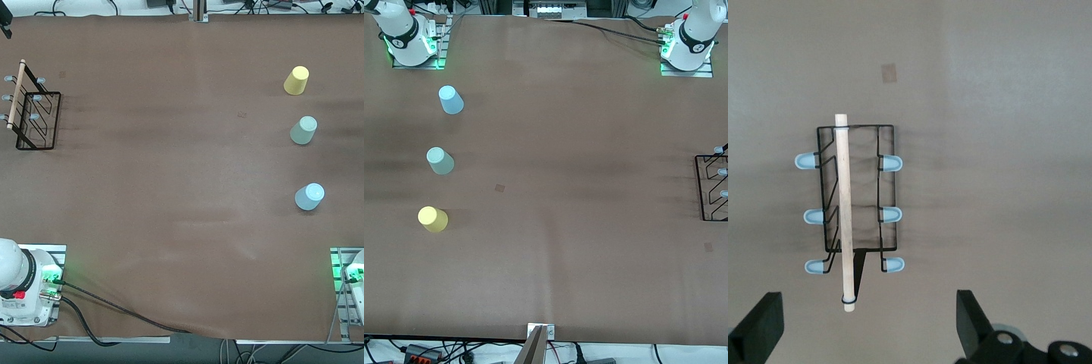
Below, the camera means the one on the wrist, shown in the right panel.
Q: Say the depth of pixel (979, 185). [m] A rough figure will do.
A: 0.54 meters
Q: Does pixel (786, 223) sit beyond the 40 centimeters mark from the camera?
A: yep
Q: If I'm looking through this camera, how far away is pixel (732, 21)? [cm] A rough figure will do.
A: 46 centimeters
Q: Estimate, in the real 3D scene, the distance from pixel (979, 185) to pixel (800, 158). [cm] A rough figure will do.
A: 32 centimeters
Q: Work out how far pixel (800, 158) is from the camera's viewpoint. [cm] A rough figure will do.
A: 36 centimeters
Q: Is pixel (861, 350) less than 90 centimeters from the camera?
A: yep
